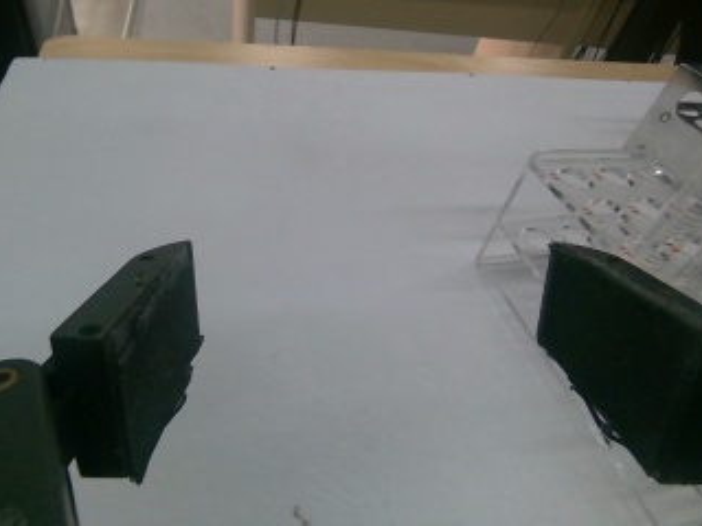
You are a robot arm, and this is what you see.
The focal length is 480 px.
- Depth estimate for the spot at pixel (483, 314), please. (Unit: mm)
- 251 millimetres
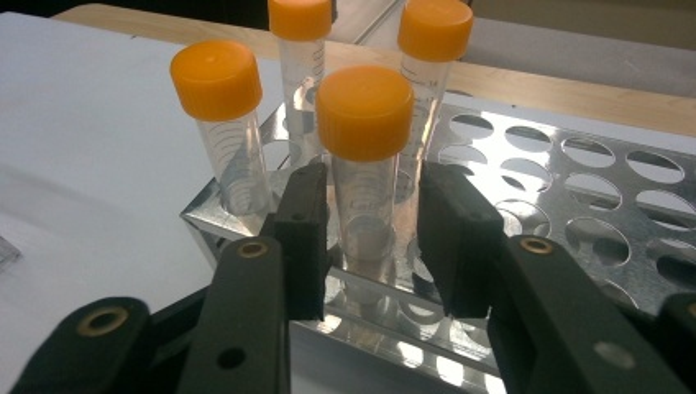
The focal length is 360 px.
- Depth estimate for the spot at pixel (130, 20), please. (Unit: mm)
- 474 millimetres
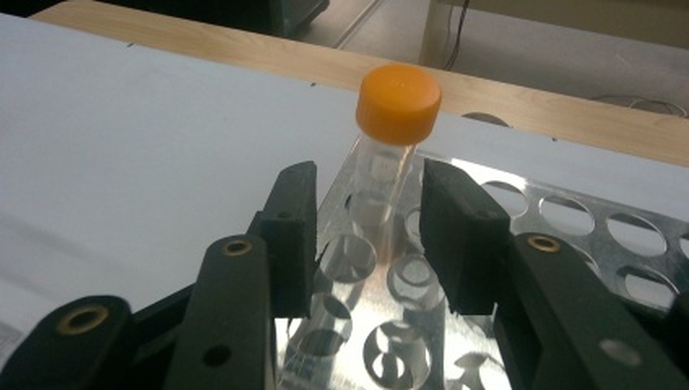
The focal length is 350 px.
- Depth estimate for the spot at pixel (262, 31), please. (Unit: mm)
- 1390 millimetres
